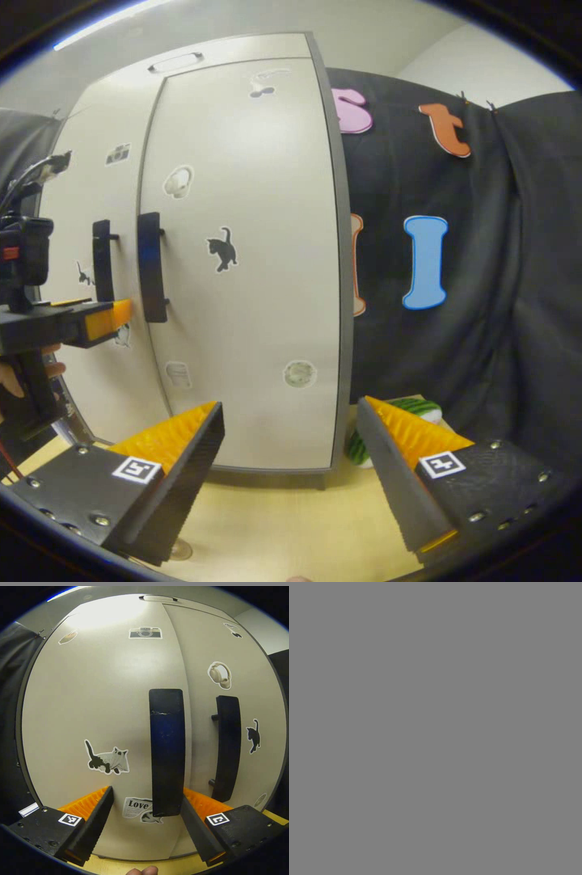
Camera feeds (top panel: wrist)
How far does the spot at pixel column 476, row 294 lie from the point of view of this shot?
A. 63.9 cm
B. 33.2 cm
Answer: A
Guess how far the pale cabinet @ column 245, row 266 is from the lens.
A. 18.8 cm
B. 44.2 cm
C. 28.8 cm
D. 12.3 cm
Answer: C
Depth of the spot at pixel column 257, row 381 from the viewer?
A. 31.1 cm
B. 72.9 cm
C. 47.6 cm
Answer: A
